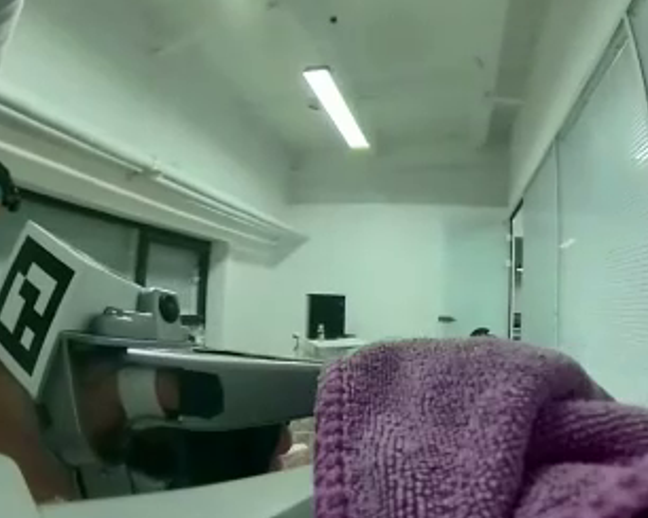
> For this image, determine the depth of the spot at pixel (248, 98). Measure in m. Round it.
3.8
> What's the camera's distance to the spot at pixel (322, 83) in m? Round it.
2.5
> Estimate the distance that separates the spot at pixel (452, 1) and the spot at pixel (217, 155). Measure in m. Round it.
2.8
> What's the depth of the spot at pixel (229, 191) in this frame in m? Round it.
4.0
> Please estimate how far the spot at pixel (229, 191) lies from the spot at pixel (248, 98). Measure in m. Round it.
1.1
> Distance from camera: which is greater, the spot at pixel (452, 1) or the spot at pixel (259, 43)?
spot at pixel (259, 43)
> The spot at pixel (217, 155) vs the spot at pixel (206, 37): is the first one nearer the camera? Return a boolean.
False
